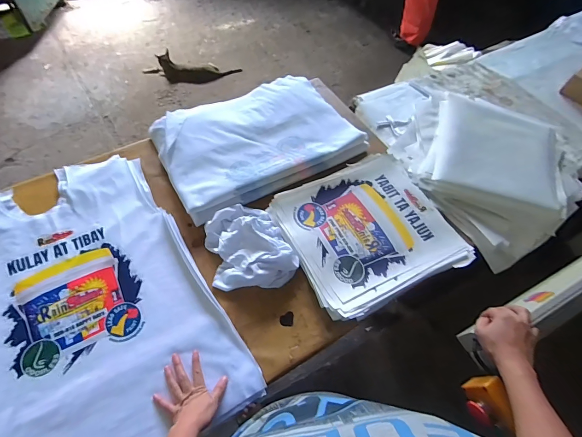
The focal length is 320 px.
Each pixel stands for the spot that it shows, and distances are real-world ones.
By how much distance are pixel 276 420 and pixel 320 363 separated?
0.97m

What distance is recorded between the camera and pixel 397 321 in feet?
4.58

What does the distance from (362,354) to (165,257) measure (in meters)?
0.99

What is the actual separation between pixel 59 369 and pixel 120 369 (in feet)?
0.40

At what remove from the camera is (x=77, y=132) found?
1.99 m

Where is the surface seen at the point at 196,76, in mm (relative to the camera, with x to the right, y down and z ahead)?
(-692, -1031, 2382)

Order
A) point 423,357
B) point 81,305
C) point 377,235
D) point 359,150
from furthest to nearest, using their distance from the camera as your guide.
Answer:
point 423,357 > point 359,150 > point 377,235 > point 81,305

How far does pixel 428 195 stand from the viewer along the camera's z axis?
901 millimetres

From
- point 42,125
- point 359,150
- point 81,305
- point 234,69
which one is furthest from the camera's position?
point 234,69

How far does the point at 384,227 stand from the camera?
83.4 centimetres

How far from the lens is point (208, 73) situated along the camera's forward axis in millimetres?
2406

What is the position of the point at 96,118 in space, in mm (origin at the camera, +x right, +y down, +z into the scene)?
(-1285, -658, 2121)

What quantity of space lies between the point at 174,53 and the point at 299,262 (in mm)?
2440

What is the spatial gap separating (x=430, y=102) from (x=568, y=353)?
1.31m

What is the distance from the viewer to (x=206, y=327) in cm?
67.5

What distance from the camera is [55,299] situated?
26.69 inches

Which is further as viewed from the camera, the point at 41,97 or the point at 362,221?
the point at 41,97

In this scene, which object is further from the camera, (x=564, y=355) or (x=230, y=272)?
(x=564, y=355)

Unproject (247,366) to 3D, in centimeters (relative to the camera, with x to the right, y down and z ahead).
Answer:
(-8.8, 30.2, 64.5)

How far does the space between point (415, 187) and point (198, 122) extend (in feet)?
2.08

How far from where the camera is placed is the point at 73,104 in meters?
2.16

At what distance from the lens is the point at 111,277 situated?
0.72 meters

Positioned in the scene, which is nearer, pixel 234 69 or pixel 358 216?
pixel 358 216
